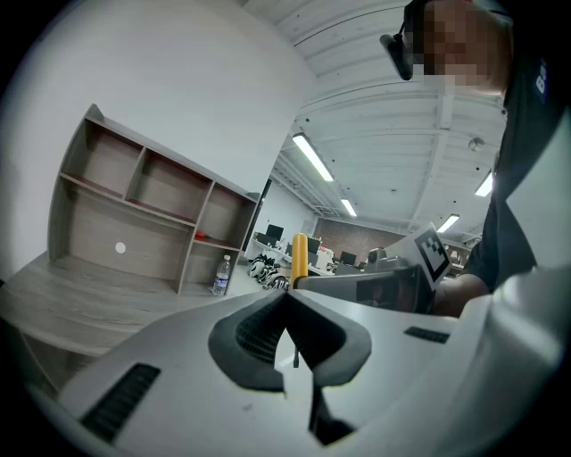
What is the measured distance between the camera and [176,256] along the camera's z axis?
1.853ft

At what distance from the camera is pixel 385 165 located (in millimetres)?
2011

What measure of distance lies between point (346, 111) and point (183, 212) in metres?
2.128

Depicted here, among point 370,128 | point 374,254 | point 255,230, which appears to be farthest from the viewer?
point 255,230

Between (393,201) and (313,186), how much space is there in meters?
2.246

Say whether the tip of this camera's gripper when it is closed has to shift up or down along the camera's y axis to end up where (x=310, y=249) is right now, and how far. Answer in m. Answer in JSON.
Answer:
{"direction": "down", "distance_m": 0.424}

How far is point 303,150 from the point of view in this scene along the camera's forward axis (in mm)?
1887

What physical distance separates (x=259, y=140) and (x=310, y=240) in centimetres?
232.1

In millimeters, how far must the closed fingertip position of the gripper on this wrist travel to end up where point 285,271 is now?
3100

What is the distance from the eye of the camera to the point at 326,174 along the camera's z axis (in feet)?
7.712

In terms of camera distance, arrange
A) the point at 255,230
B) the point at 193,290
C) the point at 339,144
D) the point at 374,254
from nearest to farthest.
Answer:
the point at 374,254 < the point at 193,290 < the point at 339,144 < the point at 255,230

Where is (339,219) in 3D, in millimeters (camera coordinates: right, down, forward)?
(2083, -298, 5052)

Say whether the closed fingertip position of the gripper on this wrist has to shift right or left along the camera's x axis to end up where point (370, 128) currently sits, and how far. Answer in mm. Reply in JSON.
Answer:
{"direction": "right", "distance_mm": 1187}

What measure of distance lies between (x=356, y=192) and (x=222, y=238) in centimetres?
367.0

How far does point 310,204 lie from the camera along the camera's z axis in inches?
188.52

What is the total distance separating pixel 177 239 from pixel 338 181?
3.530m

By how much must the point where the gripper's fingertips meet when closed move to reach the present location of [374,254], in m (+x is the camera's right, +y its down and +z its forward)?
(0.117, -0.013, 0.060)

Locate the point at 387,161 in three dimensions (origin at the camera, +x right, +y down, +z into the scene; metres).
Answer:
(1.770, -1.147, 1.887)

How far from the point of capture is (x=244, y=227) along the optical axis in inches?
28.40

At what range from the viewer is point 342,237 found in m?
4.929

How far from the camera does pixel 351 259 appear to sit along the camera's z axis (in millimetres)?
4428

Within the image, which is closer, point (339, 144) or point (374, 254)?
point (374, 254)

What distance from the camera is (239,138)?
0.680m

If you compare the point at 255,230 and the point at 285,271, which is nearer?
the point at 285,271

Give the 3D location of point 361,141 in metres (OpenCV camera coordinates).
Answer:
(1.201, -1.358, 1.767)

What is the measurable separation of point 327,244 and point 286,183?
282.3 centimetres
